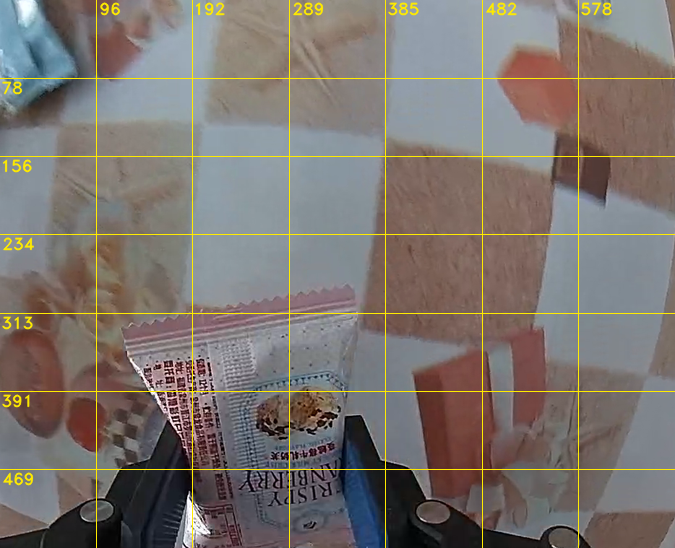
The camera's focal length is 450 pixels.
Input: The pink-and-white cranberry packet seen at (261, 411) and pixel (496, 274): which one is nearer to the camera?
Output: pink-and-white cranberry packet seen at (261, 411)
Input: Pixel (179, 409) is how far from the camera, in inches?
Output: 3.9
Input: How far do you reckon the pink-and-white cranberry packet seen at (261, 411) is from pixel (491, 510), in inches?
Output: 6.3
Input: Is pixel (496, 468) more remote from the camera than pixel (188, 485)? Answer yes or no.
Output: yes
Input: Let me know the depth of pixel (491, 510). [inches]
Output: 7.6
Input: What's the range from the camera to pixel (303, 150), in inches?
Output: 7.0
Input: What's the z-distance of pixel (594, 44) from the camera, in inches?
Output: 6.7
